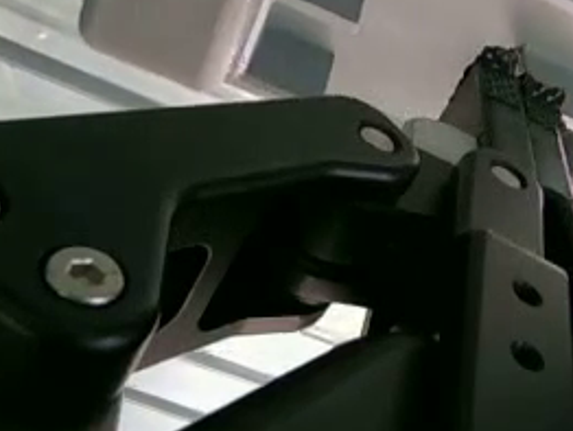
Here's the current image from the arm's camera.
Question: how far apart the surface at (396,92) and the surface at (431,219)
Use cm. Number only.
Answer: 22.2

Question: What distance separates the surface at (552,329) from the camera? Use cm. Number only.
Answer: 8.7

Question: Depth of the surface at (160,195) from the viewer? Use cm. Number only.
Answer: 8.9

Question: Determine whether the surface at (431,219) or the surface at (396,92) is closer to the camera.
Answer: surface at (431,219)

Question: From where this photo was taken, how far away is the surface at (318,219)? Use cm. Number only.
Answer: 10.8

